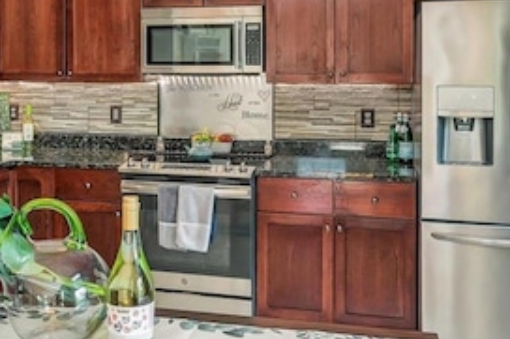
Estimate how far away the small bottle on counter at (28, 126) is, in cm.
477.7
